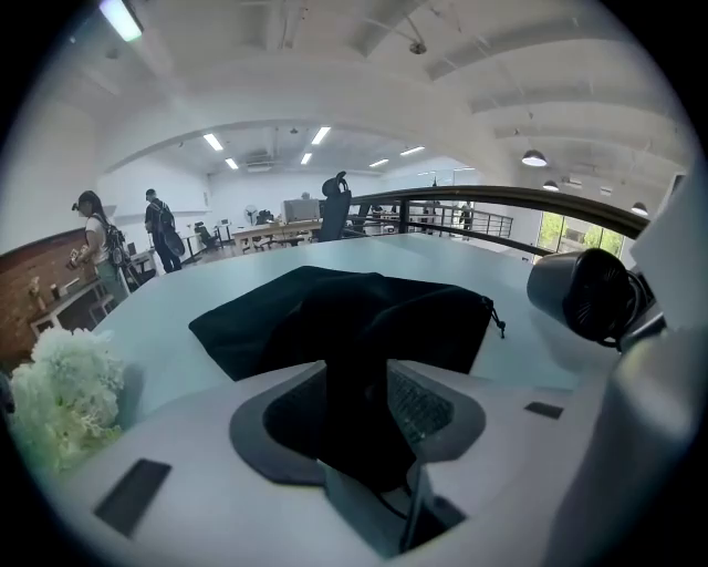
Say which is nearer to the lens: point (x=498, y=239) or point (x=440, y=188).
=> Point (x=498, y=239) is nearer the lens.
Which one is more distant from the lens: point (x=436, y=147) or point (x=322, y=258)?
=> Looks like point (x=436, y=147).
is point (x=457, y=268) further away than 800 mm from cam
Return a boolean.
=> False
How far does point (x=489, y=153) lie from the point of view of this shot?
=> I'd say 3135 mm.
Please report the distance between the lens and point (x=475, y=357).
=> 128 mm, roughly.
